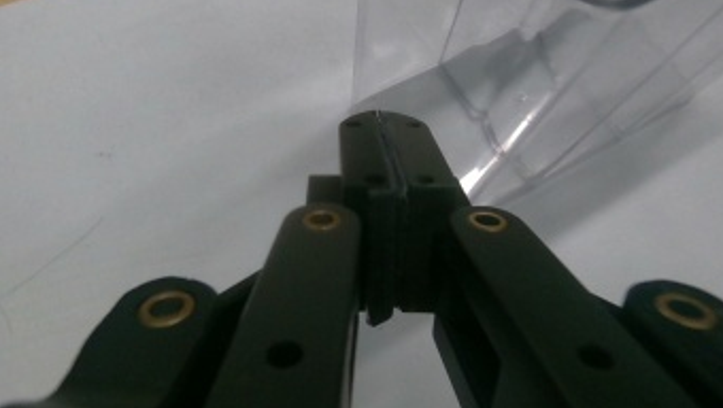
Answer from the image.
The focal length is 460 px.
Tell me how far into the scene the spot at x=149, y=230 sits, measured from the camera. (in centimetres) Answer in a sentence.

The camera sees the spot at x=149, y=230 at a depth of 14.2 cm.

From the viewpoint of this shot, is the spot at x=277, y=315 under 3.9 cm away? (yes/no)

no

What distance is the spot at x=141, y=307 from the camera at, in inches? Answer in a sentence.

From the viewpoint of this photo, the spot at x=141, y=307 is 2.5 in away.

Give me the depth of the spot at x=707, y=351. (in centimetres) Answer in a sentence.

From the viewpoint of this photo, the spot at x=707, y=351 is 5.9 cm away.

